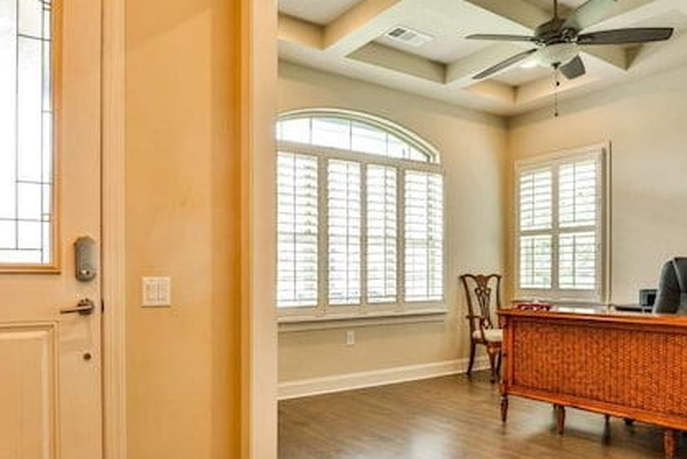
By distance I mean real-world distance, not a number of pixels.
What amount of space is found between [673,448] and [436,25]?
11.2ft

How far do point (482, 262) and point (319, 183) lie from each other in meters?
2.35

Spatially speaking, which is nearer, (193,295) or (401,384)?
(193,295)

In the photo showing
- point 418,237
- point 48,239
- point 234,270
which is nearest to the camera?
point 48,239

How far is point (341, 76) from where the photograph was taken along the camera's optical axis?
16.5 feet

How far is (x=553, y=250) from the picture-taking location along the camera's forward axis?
5.80m

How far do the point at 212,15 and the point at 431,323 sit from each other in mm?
3905

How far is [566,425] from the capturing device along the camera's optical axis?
3.72m

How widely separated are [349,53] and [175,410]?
339 cm

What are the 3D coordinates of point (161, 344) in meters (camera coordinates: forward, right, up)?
(2.17, -0.80, -0.50)

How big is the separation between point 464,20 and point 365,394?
10.4 ft

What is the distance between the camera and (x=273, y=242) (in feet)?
7.81

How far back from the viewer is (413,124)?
5528 millimetres

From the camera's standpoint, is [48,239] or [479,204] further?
[479,204]

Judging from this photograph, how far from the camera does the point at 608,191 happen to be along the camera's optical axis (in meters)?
5.42

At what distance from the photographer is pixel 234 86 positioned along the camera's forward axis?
8.12 feet

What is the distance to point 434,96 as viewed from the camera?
5650 mm

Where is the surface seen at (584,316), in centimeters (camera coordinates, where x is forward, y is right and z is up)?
(333, 149, -55)

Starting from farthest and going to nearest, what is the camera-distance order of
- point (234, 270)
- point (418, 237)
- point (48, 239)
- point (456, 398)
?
point (418, 237) → point (456, 398) → point (234, 270) → point (48, 239)

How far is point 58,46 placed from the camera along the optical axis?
2.03 meters

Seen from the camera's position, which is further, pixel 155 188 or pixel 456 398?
pixel 456 398

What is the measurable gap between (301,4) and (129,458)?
11.3ft

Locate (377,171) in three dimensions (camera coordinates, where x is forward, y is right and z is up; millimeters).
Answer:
(5165, 313, 546)
